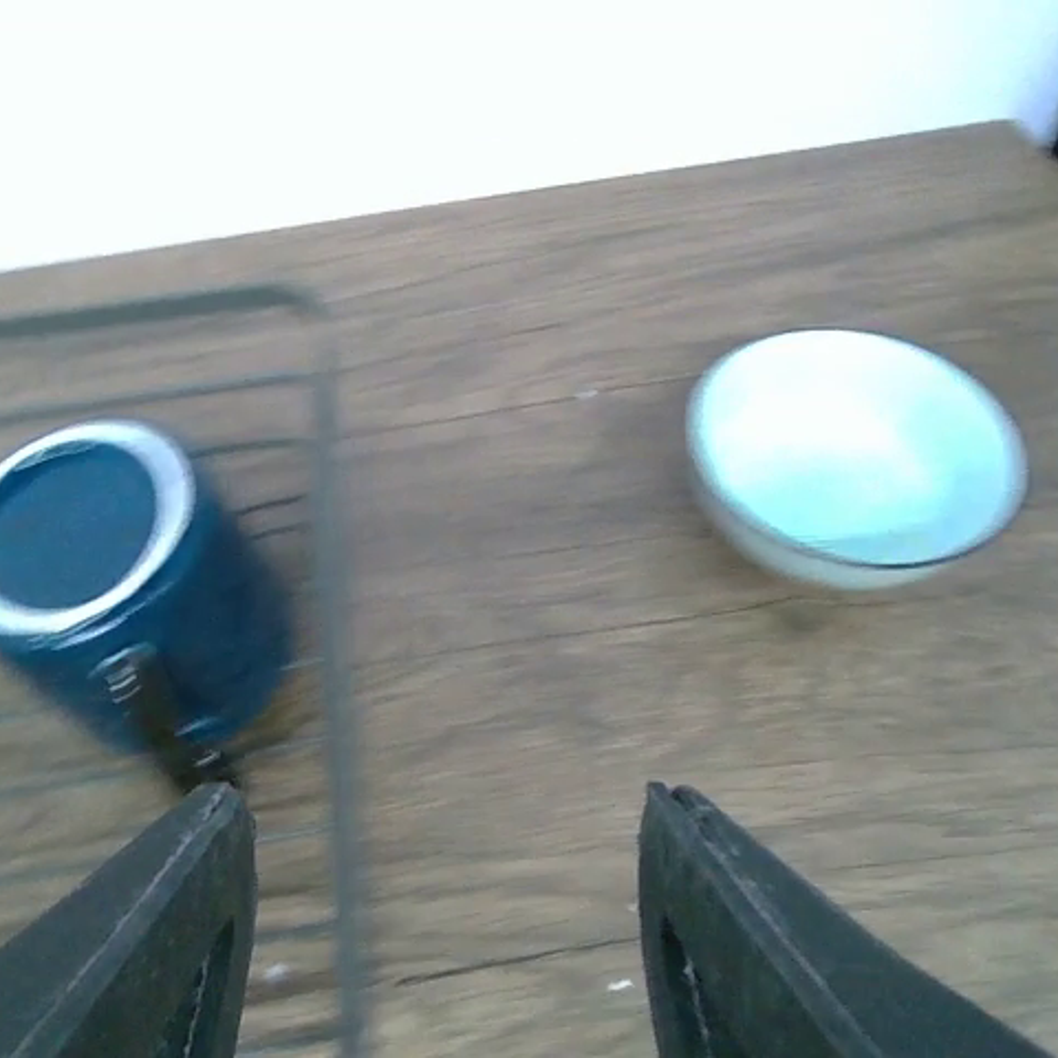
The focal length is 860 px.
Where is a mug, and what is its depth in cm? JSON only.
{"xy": [98, 563], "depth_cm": 24.2}
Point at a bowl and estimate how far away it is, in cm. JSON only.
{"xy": [858, 461], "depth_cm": 34.7}
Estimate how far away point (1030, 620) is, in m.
0.325
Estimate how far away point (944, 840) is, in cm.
28.2
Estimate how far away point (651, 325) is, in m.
0.432
